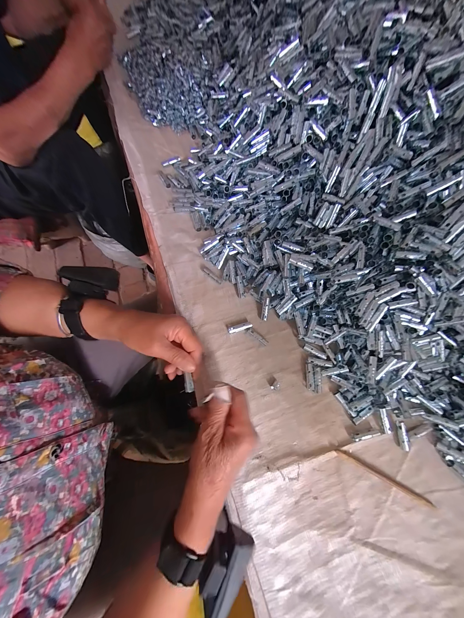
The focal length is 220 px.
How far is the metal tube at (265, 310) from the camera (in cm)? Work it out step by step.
Endpoints: (267, 296), (264, 321)
Real size ~ 4.1 cm
Apparent size = sqrt((267 - 264)**2 + (321 - 296)**2) = 25 px
Distance from the camera = focal length * real size / apparent size = 220 * 4.1 / 25 = 36.1 cm
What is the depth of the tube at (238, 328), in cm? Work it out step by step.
Endpoints: (227, 331), (252, 325)
Real size ~ 4.3 cm
Apparent size = sqrt((252 - 227)**2 + (331 - 325)**2) = 26 px
Distance from the camera = focal length * real size / apparent size = 220 * 4.3 / 26 = 36.4 cm
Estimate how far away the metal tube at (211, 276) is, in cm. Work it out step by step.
Endpoints: (200, 266), (222, 281)
Real size ~ 4.6 cm
Apparent size = sqrt((222 - 200)**2 + (281 - 266)**2) = 27 px
Distance from the camera = focal length * real size / apparent size = 220 * 4.6 / 27 = 37.5 cm
